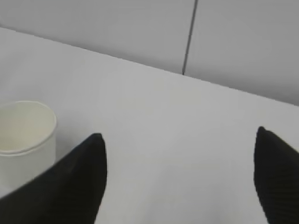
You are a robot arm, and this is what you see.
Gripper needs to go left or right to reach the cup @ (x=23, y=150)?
I'm going with left.
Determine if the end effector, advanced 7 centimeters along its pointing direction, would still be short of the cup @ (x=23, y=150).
Yes.
